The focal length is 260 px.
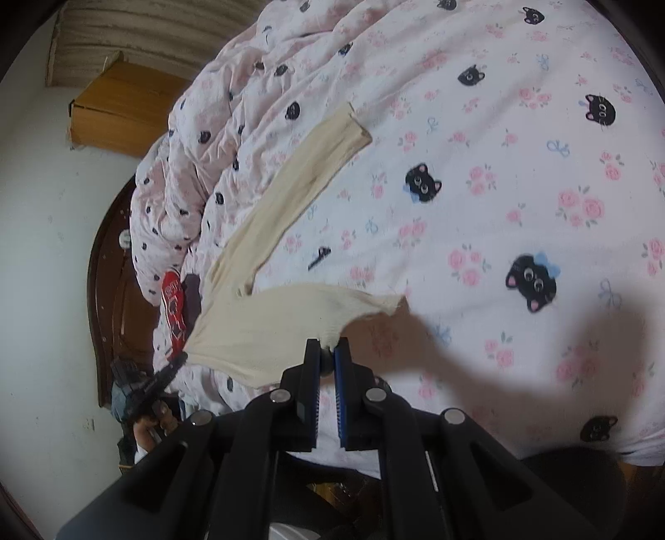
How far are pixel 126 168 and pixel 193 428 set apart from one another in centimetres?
233.3

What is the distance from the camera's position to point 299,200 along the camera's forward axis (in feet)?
1.06

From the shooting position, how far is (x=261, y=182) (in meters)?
0.43

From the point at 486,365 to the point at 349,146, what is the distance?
259 mm

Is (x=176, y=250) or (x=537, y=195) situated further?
(x=176, y=250)

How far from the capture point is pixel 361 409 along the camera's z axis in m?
0.08

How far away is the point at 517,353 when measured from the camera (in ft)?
0.38

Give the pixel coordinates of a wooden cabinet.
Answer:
[121,108]

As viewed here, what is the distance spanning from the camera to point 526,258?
0.12m

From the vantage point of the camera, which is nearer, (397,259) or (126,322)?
(397,259)

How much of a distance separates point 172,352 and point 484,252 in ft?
2.42

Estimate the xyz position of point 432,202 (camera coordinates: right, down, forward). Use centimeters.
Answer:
(8.4, -5.9, 18.3)

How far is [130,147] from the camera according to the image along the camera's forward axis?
1.39m

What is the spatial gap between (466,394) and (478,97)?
0.767ft

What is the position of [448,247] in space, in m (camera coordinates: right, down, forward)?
(0.086, -0.021, 0.164)

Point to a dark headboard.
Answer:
[106,291]

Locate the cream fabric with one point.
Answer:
(258, 324)

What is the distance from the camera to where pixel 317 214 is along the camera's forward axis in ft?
0.98

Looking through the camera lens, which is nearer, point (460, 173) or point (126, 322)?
point (460, 173)

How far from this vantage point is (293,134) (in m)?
0.36
